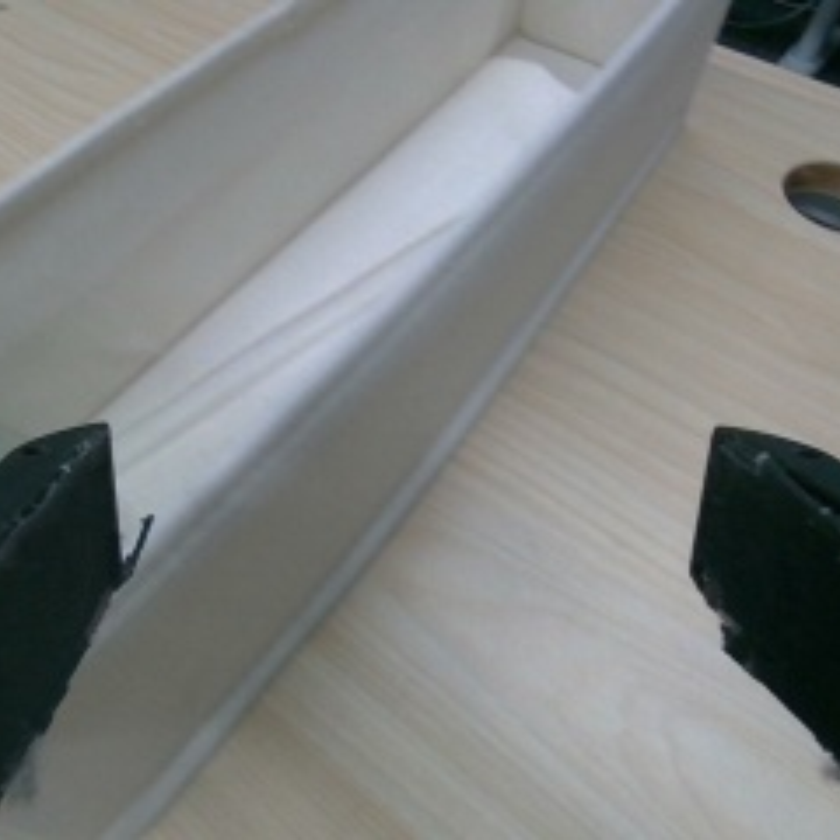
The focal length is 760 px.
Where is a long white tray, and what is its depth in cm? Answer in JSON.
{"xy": [264, 278], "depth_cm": 30.5}
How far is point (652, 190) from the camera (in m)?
0.343
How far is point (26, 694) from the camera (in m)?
0.073
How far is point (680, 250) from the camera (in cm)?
32.2
